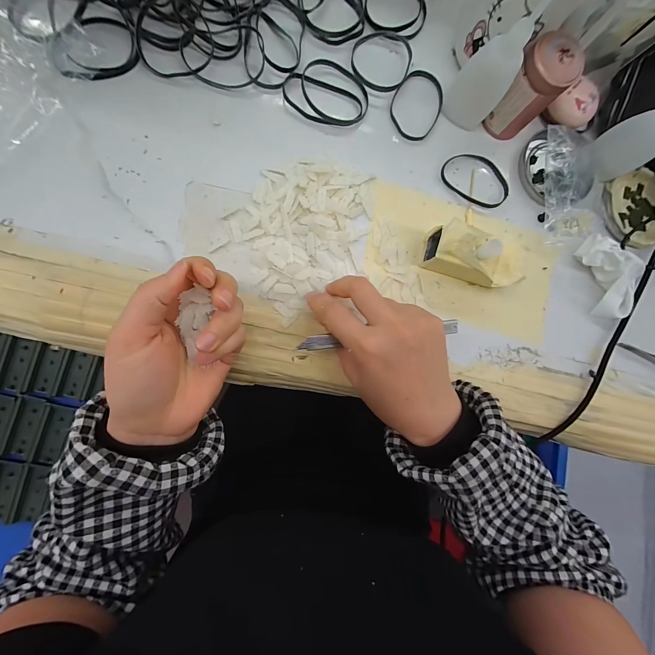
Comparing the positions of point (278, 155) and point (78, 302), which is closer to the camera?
point (78, 302)

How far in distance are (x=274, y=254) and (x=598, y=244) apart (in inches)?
12.19

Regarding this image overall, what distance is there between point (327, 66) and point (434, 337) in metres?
0.265

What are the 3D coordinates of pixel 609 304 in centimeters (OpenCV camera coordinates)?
(28.6, -2.3, 29.3)

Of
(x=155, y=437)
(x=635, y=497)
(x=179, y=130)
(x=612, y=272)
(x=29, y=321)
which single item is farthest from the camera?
(x=635, y=497)

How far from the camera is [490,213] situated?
282 mm

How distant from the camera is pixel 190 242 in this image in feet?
0.810

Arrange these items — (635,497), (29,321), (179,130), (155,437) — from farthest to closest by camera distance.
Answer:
(635,497) → (179,130) → (29,321) → (155,437)

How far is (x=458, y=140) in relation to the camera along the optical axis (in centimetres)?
28.5

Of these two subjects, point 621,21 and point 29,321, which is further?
point 621,21

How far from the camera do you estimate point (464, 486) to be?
0.627ft

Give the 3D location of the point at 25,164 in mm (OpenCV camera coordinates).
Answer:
(-240, -129, 228)

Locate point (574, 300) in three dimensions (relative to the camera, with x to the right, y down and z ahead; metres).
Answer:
(0.255, -0.028, 0.297)

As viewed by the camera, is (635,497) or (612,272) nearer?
(612,272)

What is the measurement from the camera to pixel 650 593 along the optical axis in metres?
0.477

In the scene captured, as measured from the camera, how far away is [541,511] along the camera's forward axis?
223mm

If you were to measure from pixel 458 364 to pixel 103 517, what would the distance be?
30.3 centimetres

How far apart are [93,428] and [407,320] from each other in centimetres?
21.0

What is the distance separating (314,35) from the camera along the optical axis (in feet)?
0.876

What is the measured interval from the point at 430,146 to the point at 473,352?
205 millimetres

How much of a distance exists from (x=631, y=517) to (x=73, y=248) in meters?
0.865

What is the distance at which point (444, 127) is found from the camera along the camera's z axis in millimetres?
283

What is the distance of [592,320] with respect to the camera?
0.297 meters
